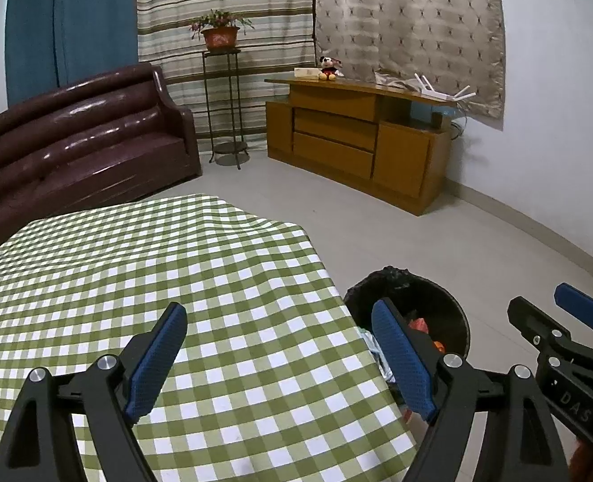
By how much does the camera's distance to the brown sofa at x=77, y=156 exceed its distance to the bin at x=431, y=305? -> 0.95 m.
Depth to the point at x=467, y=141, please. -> 1.36 m.
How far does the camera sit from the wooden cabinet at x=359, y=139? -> 1.43 m.
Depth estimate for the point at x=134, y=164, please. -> 1.43 m.
